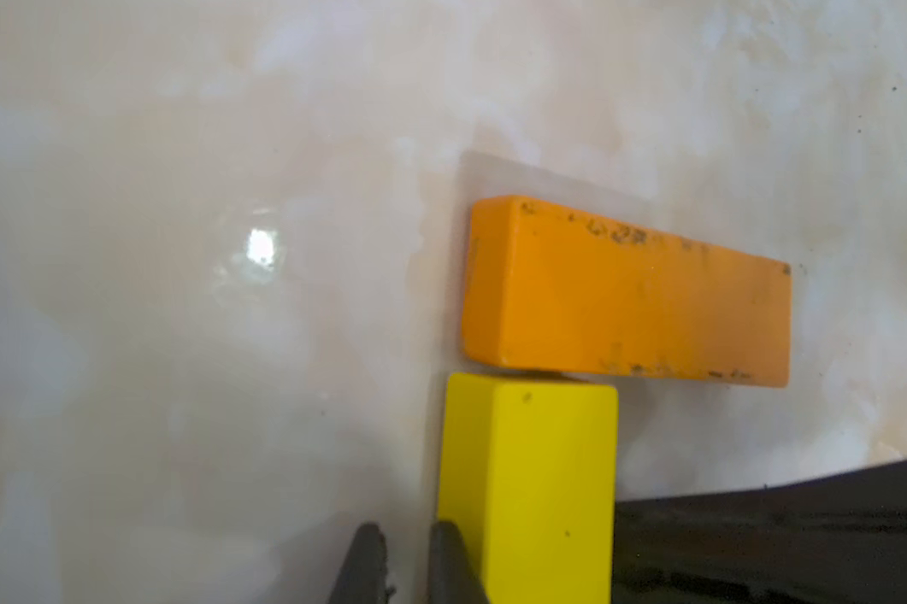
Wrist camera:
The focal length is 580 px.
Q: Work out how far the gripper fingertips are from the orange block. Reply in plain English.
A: 5.3 centimetres away.
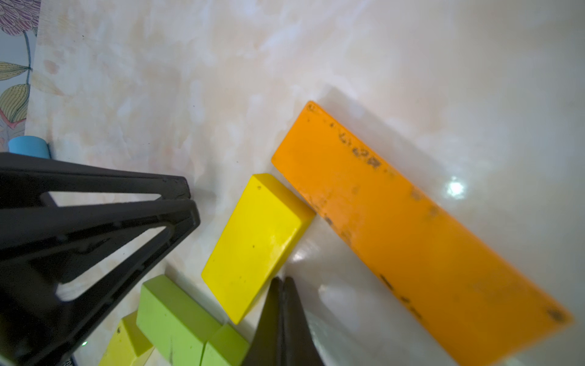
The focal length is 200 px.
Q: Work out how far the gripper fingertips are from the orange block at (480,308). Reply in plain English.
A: 6.8 centimetres away.
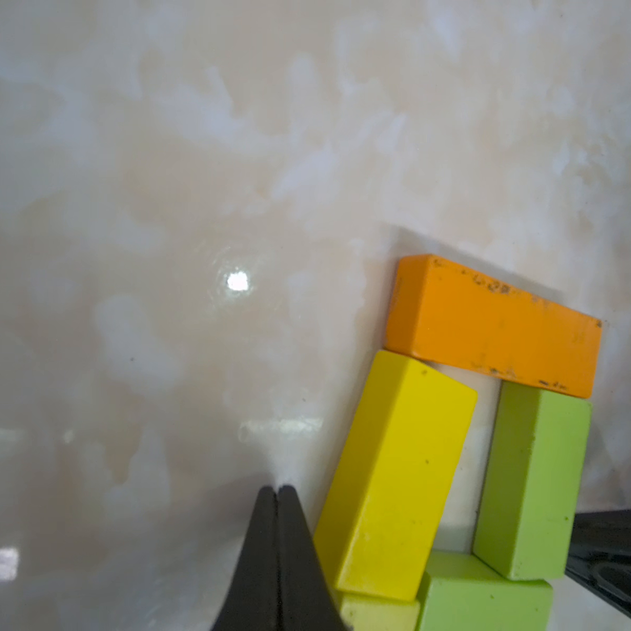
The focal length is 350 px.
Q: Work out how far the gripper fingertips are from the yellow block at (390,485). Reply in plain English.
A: 3.1 centimetres away.
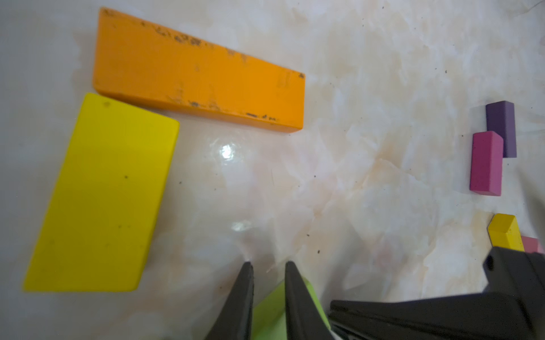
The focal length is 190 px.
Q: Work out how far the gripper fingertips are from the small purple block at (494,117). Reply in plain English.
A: 30.4 centimetres away.
